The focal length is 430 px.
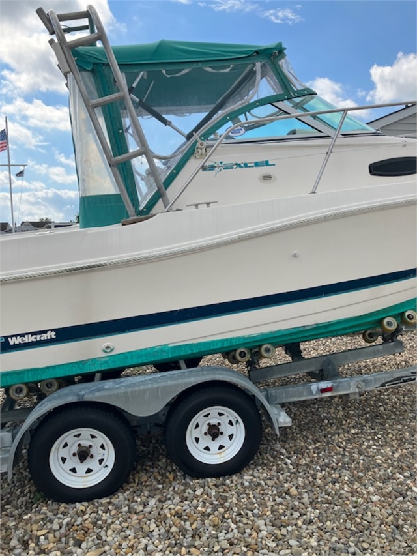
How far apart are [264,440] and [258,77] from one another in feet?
9.95

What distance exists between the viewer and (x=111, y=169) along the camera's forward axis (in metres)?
3.24

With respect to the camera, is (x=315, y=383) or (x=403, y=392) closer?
(x=315, y=383)

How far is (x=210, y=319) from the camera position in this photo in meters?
3.14

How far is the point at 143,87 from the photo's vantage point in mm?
3619

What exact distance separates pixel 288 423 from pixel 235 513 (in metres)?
0.71

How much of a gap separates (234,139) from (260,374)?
6.51 ft

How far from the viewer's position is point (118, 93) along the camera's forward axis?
3.08 m

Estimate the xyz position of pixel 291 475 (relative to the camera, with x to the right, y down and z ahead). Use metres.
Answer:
(0.60, 1.43, 3.09)

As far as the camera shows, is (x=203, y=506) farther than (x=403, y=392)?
No

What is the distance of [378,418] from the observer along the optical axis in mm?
3893

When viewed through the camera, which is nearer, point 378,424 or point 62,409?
point 62,409

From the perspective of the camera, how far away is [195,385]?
3092mm

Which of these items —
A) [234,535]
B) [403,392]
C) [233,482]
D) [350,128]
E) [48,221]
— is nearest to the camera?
[234,535]

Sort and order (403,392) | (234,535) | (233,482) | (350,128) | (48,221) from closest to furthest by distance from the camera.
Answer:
(234,535) → (233,482) → (350,128) → (403,392) → (48,221)

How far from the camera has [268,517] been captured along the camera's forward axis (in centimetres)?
267

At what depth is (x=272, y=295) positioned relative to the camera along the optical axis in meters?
3.19

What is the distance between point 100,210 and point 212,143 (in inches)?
42.2

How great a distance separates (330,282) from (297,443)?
1.37 m

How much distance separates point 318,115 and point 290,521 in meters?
3.03

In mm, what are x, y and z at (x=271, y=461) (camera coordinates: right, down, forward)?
(481, 1406, 3264)

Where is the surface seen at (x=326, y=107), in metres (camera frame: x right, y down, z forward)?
(1.05, -1.52, 3.79)

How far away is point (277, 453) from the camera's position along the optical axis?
3377mm
